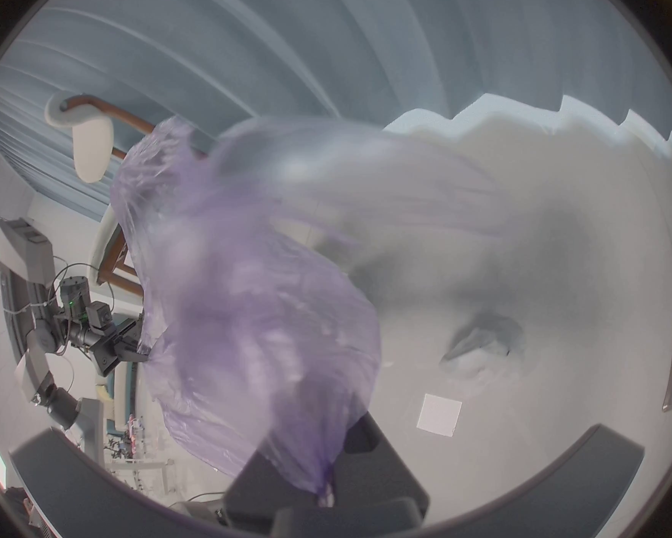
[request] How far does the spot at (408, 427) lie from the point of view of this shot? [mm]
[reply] The spot at (408, 427) sits 230 millimetres from the camera.
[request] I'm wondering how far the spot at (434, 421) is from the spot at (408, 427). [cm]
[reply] distance from the spot at (408, 427) to the spot at (434, 421) is roughly 4.1 centimetres
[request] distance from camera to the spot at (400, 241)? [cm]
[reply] The range from the camera to the spot at (400, 241) is 34.4 centimetres.
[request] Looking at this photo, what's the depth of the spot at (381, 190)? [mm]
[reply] The camera is separated from the spot at (381, 190) by 397 millimetres.
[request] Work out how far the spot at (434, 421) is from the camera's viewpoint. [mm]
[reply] Along the camera's viewing axis, the spot at (434, 421) is 215 millimetres out.
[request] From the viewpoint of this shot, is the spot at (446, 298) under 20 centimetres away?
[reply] no
